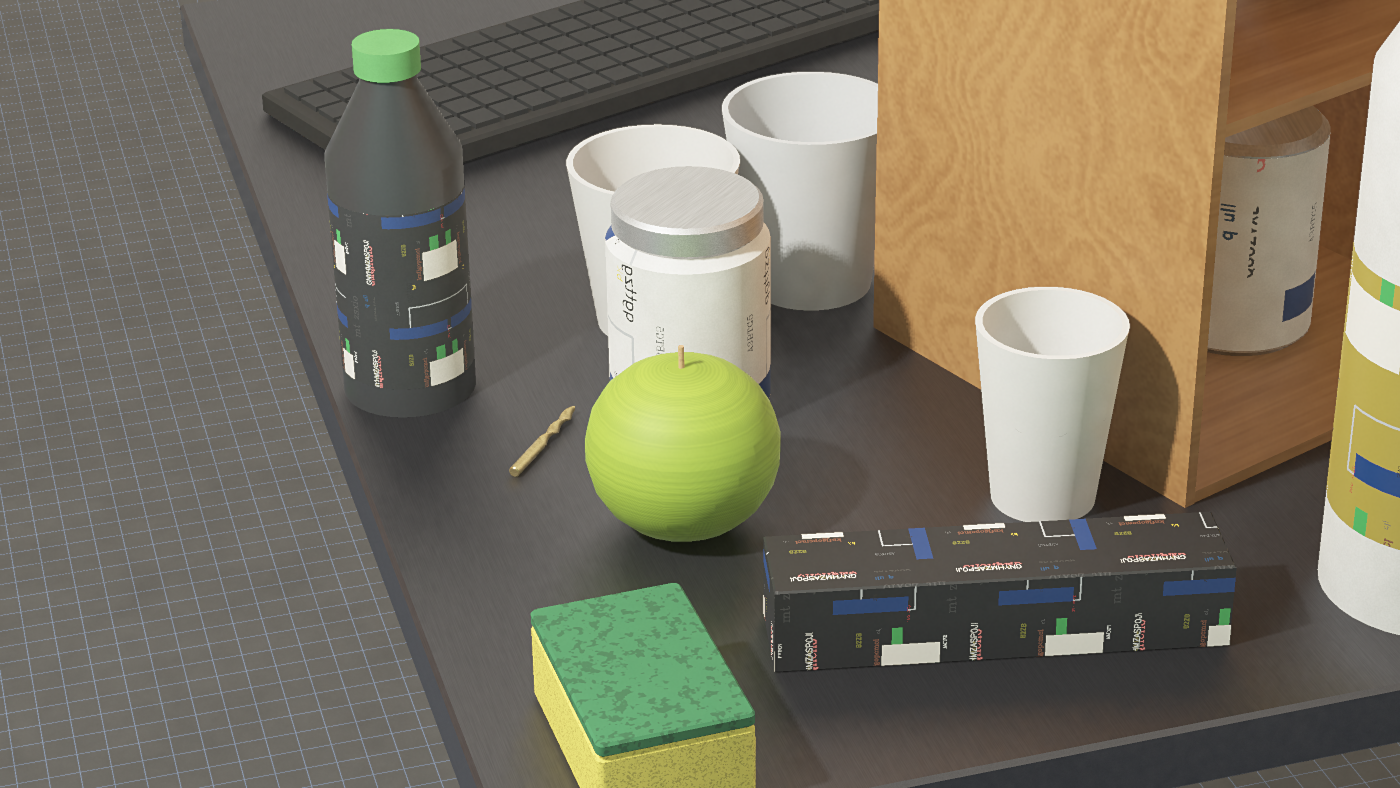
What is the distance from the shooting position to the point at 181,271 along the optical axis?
9.860ft

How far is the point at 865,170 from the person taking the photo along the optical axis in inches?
54.52

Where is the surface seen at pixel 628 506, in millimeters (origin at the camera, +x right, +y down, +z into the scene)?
(-30, 47, 1211)

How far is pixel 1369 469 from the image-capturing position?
114.9cm

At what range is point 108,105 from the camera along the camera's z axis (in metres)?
3.382

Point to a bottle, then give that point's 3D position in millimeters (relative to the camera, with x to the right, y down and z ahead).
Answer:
[399, 238], at (-135, -70, 1292)

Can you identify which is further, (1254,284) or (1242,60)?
(1254,284)

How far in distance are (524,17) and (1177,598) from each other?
715 mm

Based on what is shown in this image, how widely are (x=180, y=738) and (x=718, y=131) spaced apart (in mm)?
906

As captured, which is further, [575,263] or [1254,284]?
[575,263]

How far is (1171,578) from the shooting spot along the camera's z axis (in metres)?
1.148

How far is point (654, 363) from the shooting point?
1.223m

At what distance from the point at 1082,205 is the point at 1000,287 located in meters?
0.078

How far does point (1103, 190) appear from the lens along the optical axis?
4.063 feet

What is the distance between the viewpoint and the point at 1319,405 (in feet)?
4.346

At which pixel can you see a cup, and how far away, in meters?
(1048, 397), 1.210 meters

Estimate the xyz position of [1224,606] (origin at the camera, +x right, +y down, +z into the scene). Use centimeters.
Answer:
(21.1, 8.6, 115.7)

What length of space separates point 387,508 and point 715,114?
1.461ft

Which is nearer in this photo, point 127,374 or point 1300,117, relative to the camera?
point 1300,117
